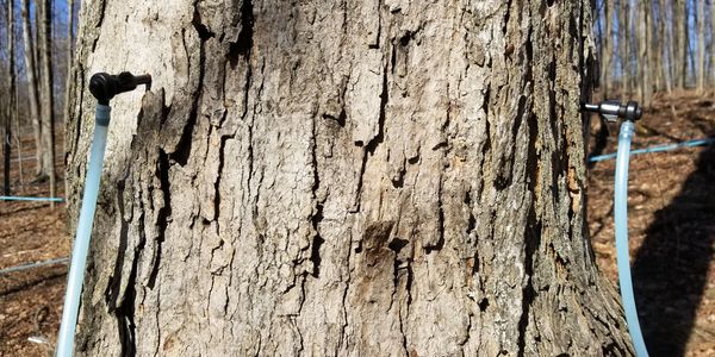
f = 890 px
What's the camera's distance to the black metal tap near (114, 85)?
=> Its depth is about 32 in.
